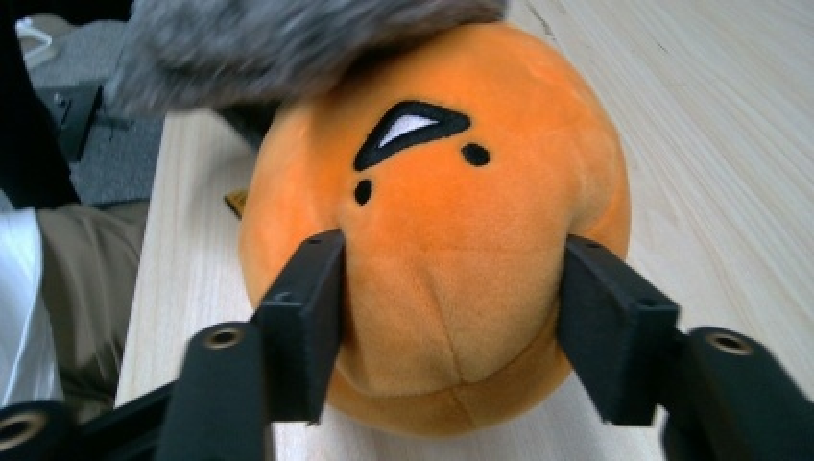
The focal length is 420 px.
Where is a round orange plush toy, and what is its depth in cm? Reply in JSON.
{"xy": [454, 158], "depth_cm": 8.7}
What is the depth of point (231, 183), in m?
0.209
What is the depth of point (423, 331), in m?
0.081
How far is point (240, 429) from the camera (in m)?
0.048
